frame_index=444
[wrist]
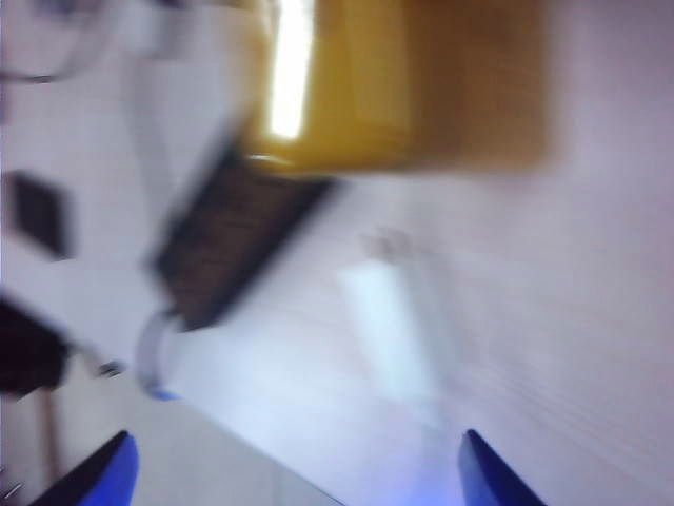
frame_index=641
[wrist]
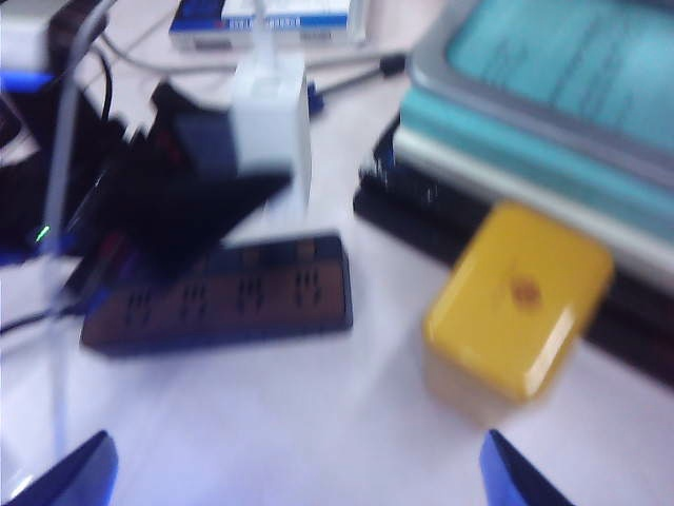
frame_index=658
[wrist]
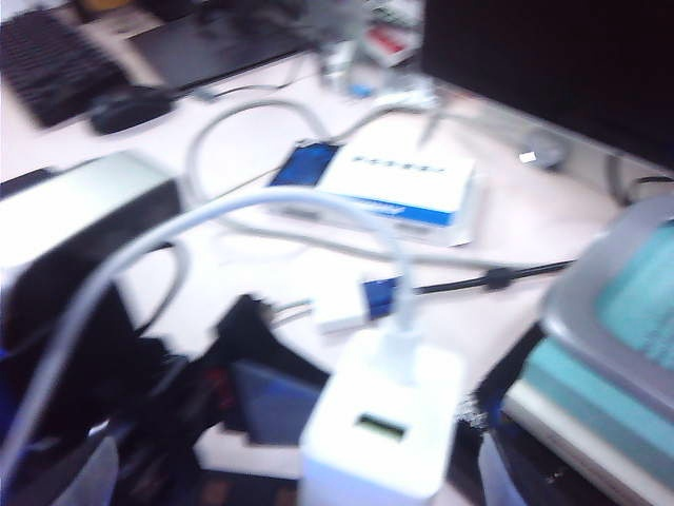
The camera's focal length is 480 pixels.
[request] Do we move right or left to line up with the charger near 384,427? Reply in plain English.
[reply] Right.
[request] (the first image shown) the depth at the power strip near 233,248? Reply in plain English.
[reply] 0.320 m.
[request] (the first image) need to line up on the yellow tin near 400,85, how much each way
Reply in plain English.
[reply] You'd go 0.022 m right and 0.054 m up.
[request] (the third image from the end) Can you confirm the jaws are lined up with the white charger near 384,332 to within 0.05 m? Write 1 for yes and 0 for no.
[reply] 0
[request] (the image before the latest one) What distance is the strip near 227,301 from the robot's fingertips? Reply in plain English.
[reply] Around 0.262 m, I'd say.
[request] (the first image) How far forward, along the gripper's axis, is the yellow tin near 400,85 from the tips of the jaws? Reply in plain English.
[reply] The yellow tin near 400,85: 0.065 m.
